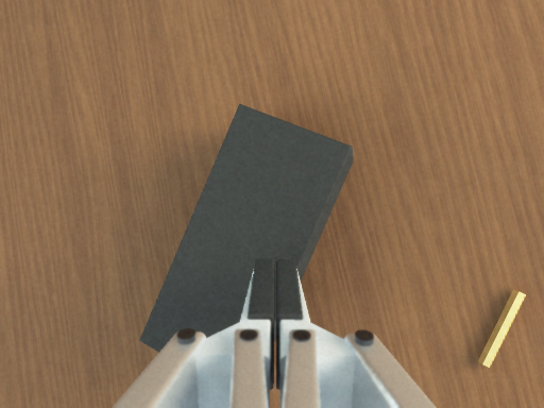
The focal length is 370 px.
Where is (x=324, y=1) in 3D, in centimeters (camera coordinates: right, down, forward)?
(2.8, -10.7, 19.3)

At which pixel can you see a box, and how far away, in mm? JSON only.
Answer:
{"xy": [249, 221], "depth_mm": 157}

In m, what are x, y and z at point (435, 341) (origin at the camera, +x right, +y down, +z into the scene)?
(0.076, 0.064, 0.172)

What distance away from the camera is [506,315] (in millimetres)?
162

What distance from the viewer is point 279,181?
155 mm

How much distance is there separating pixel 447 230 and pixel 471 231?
0.033ft

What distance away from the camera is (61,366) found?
0.217m

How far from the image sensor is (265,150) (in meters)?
0.157

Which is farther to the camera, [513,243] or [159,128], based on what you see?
[159,128]

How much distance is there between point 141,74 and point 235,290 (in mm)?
142

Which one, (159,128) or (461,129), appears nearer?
(461,129)

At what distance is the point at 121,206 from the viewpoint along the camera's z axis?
0.214m

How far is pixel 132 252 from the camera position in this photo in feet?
0.691

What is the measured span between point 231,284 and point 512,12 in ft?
0.595

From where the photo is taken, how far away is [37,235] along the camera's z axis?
8.91 inches

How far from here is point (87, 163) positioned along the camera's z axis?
221 mm

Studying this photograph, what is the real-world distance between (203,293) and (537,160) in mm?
161
